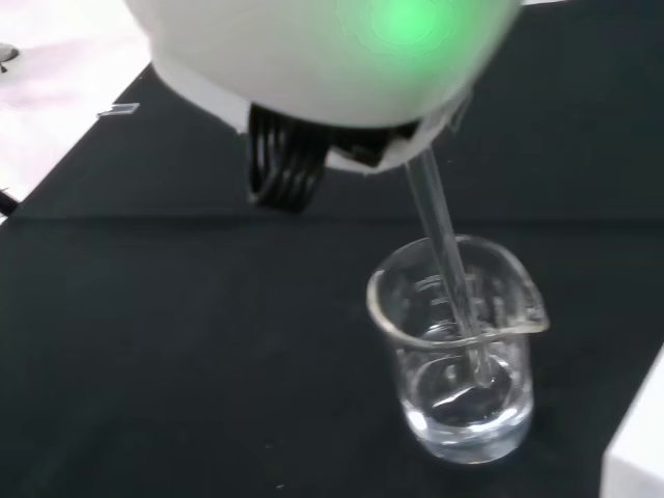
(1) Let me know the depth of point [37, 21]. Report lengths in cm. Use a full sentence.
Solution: Point [37, 21] lies at roughly 343.1 centimetres from the camera.
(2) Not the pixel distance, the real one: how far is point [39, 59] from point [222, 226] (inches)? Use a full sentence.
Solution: The segment joining point [39, 59] and point [222, 226] has a length of 116.5 inches.
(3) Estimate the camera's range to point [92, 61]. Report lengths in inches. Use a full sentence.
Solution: In this image, the depth of point [92, 61] is roughly 112.2 inches.
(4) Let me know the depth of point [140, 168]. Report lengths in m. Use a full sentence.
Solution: In camera coordinates, point [140, 168] has a depth of 0.599 metres.
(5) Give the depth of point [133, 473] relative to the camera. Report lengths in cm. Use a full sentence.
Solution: The z-distance from the camera to point [133, 473] is 35.8 centimetres.
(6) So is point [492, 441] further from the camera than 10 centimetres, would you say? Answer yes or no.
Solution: yes
